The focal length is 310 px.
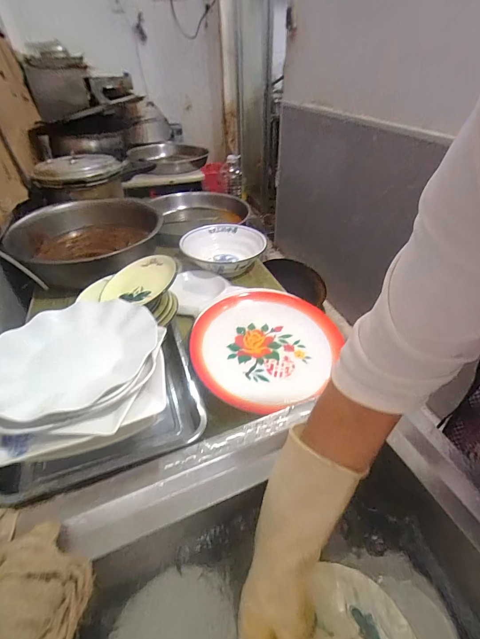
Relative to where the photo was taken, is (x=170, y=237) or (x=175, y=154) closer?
(x=170, y=237)

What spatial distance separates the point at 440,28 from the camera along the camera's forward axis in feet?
3.24

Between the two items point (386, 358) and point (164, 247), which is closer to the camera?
point (386, 358)

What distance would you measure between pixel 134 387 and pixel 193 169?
1343mm

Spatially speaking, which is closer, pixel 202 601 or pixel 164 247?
pixel 202 601

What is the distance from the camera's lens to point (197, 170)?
145.5cm

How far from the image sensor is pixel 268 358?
21.88 inches

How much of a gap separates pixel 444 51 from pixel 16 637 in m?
1.60

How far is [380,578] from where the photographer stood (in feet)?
1.24

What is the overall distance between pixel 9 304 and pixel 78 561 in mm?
608

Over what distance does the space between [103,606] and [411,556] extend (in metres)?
0.38

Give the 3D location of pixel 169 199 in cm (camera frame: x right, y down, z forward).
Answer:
(-27.8, -47.4, 122.3)

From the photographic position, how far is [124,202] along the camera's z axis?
0.97 m

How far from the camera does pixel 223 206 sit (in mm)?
1239

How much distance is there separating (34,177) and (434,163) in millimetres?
1416

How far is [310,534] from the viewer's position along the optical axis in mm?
303

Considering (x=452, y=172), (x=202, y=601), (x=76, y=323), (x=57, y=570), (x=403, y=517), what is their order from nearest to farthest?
1. (x=452, y=172)
2. (x=57, y=570)
3. (x=202, y=601)
4. (x=403, y=517)
5. (x=76, y=323)

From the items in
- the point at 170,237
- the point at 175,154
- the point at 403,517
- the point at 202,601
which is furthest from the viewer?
the point at 175,154

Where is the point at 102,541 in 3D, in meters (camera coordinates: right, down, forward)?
(-0.144, 0.233, 0.324)

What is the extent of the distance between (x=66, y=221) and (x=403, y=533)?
1.09 m

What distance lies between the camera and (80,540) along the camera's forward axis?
1.068 ft

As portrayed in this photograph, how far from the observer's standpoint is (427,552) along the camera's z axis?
1.259ft

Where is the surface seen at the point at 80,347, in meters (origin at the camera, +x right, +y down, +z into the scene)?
(-0.223, 0.039, 0.433)
